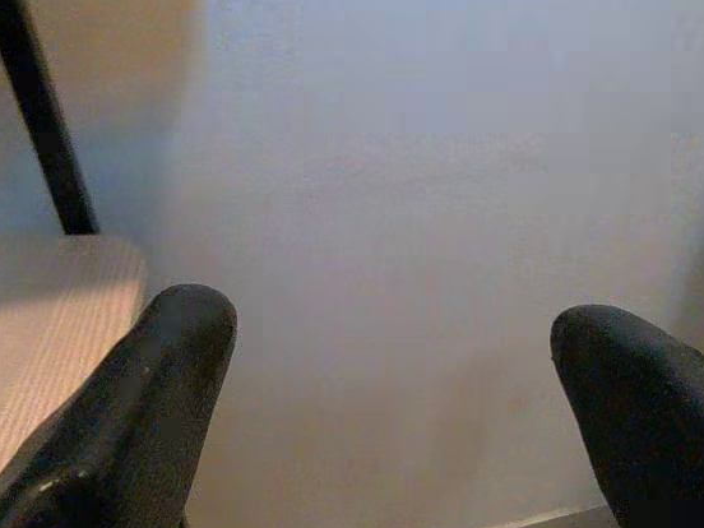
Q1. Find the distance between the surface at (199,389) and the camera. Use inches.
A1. 3.2 in.

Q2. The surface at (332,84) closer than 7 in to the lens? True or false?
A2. False.

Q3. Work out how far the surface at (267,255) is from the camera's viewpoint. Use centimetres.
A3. 46.4 cm.

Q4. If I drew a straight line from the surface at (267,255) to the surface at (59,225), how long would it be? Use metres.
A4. 0.164 m.

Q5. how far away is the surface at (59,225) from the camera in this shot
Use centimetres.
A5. 37.8 cm.

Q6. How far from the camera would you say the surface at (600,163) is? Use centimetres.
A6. 50.3 cm.

